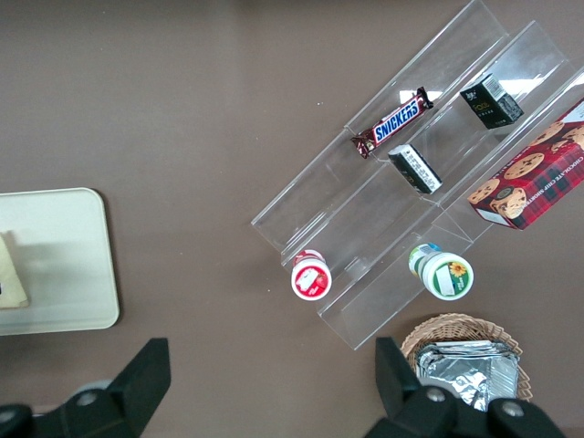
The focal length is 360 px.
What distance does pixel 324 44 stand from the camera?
590 millimetres

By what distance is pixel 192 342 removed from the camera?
0.658 m

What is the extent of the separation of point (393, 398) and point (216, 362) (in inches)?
24.14

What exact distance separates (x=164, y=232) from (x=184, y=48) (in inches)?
12.13

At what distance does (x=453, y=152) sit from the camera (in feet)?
1.996

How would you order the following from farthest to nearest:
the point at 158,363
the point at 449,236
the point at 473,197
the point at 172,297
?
the point at 172,297, the point at 449,236, the point at 473,197, the point at 158,363

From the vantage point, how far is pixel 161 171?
2.037 ft

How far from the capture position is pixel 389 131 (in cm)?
52.8

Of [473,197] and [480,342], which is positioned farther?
[480,342]

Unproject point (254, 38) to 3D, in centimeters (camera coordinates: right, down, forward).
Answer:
(-7.1, -28.9, 59.1)

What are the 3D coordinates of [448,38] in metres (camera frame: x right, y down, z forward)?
(0.242, -0.286, 0.586)

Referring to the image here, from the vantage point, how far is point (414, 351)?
629mm

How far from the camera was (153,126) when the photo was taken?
0.610m

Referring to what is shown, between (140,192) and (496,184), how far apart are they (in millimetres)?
540

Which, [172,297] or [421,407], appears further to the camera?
[172,297]

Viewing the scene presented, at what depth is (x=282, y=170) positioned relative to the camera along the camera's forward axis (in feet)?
2.029

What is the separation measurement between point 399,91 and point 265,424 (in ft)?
2.099
